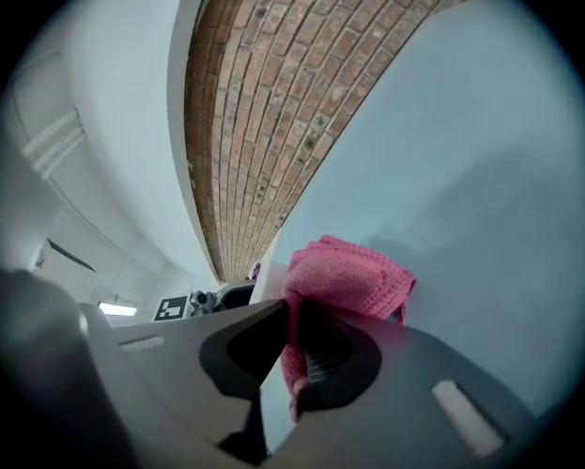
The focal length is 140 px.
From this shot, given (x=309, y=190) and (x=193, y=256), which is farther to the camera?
(x=193, y=256)

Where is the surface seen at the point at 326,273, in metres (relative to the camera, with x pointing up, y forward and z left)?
(-0.027, 0.096, -0.024)

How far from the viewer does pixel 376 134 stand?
0.200 m

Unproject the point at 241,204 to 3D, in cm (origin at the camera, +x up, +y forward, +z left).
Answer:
(16.5, 74.9, 28.0)

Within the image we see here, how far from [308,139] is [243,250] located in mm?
1094

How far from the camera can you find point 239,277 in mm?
2270

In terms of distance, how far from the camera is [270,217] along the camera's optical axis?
79.1 centimetres

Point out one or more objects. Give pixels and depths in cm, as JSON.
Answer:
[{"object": "pink cloth", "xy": [354, 280], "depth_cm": 9.2}]

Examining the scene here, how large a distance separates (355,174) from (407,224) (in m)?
0.163

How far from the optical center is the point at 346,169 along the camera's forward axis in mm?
274

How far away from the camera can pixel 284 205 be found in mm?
693

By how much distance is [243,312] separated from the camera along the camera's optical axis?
78mm

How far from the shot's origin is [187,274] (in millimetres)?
2571

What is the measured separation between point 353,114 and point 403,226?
16.05 inches

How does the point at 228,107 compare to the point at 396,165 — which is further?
the point at 228,107

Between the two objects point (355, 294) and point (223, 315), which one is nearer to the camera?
point (223, 315)

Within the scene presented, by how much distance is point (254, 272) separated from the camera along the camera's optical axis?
101.8 centimetres

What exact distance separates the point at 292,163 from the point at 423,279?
527 millimetres
